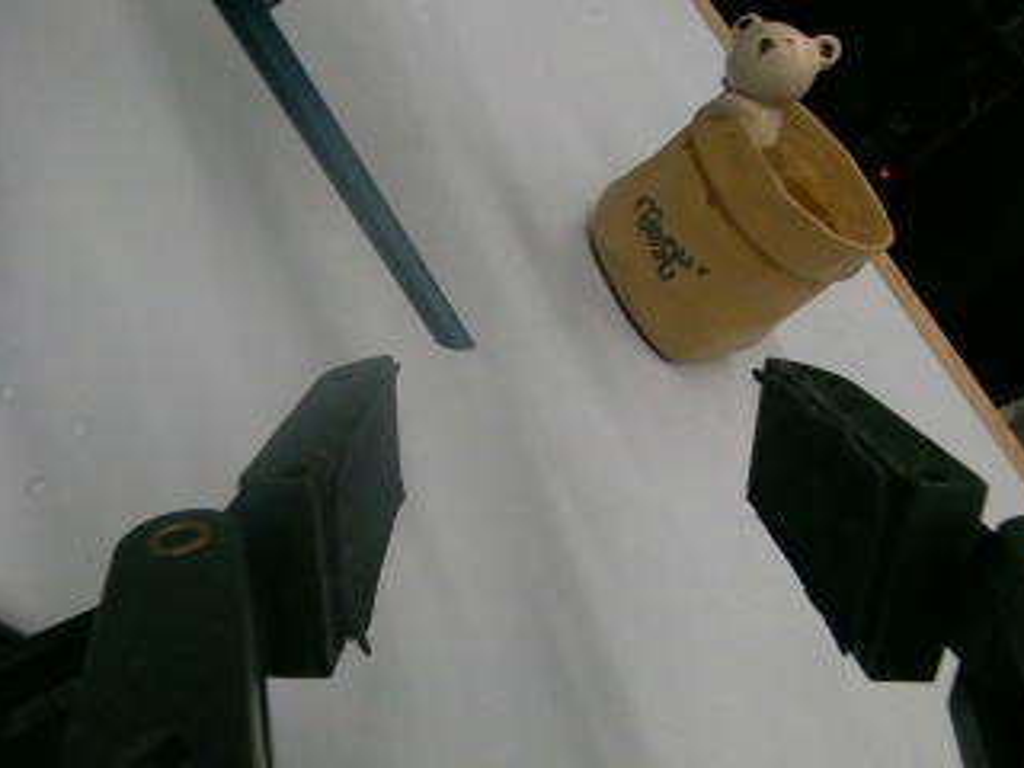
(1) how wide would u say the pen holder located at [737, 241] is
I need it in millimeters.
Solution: 100
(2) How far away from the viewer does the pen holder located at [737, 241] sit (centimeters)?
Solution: 22.5
